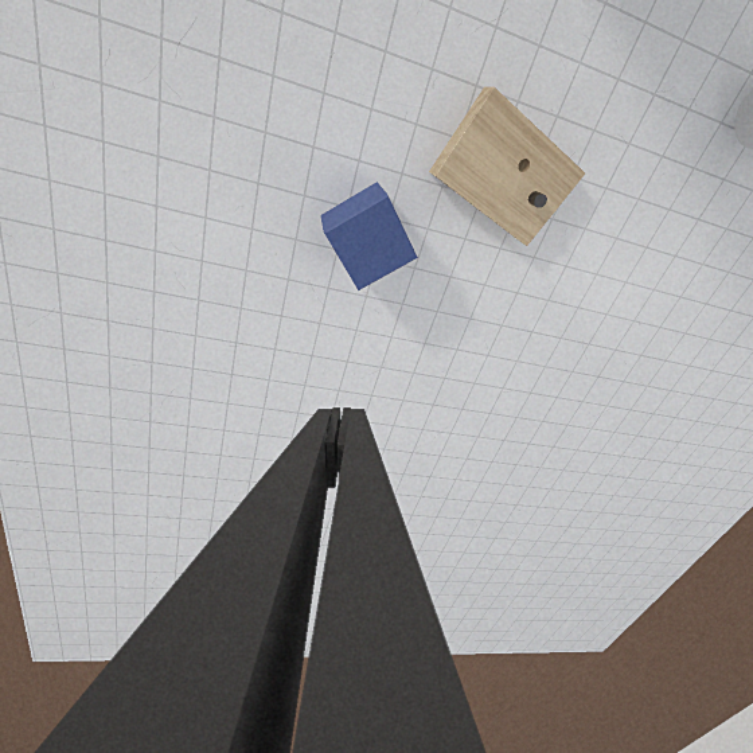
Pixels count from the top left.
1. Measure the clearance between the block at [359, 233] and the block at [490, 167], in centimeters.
4.3 cm.
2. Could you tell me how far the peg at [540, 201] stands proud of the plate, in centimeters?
1.2 cm.
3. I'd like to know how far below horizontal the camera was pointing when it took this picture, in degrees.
56°.
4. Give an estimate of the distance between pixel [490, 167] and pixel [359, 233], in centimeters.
12.5 cm.
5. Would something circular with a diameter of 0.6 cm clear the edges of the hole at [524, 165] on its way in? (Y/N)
Y.
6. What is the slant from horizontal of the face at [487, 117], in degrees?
0°.
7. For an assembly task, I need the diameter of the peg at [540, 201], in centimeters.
1.1 cm.
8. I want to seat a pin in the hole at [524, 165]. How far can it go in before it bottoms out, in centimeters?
1.3 cm.
